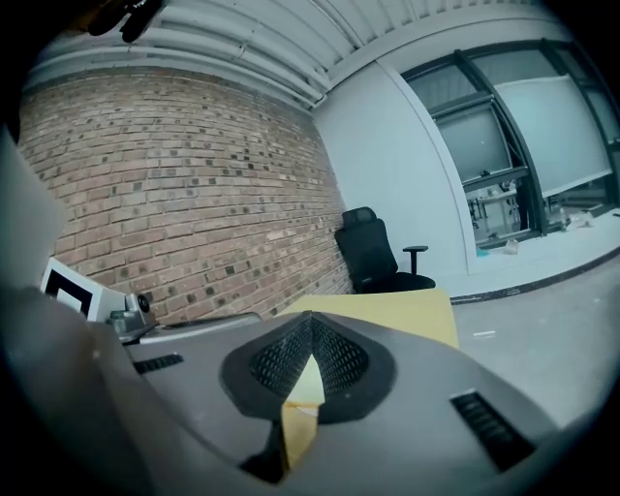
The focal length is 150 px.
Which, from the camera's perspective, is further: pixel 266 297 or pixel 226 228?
pixel 266 297

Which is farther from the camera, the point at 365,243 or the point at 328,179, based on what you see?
the point at 328,179

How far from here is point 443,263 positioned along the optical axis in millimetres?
1102

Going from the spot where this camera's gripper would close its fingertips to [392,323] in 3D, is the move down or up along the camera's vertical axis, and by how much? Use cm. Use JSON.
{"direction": "down", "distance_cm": 14.4}

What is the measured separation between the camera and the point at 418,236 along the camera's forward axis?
1209 mm

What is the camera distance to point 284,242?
3.042ft

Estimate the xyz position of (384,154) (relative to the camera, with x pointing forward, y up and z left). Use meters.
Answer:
(1.220, 0.894, -0.708)

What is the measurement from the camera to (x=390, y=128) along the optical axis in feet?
3.587

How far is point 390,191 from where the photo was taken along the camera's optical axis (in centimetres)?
128.3

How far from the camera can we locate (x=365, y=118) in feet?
3.958

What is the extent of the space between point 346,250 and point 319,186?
0.652m

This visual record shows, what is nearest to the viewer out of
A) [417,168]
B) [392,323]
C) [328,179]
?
[392,323]

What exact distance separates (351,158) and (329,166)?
0.851 ft

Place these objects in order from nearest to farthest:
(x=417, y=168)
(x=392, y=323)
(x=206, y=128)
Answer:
(x=392, y=323) → (x=206, y=128) → (x=417, y=168)

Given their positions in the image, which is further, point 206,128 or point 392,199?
point 392,199

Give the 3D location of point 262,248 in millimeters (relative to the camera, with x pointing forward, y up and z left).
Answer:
(809, -18, 285)

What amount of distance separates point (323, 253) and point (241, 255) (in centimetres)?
65.2

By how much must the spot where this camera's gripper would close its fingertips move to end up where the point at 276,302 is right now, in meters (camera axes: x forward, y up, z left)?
(0.695, -0.279, 0.198)

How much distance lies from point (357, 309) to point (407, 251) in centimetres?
100.7

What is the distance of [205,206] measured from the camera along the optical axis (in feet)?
2.030

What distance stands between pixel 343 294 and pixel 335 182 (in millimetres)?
1198

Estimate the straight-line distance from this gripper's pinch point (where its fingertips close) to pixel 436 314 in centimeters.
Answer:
37.1

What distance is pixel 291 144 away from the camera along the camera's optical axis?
1162mm

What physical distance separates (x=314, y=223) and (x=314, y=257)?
0.279m

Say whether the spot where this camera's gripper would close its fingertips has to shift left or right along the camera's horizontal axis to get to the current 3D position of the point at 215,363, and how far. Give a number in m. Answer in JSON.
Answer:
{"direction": "left", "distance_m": 0.036}

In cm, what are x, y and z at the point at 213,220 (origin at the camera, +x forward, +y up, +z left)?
(63.9, 12.4, 48.6)

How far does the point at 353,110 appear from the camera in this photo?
1255 mm
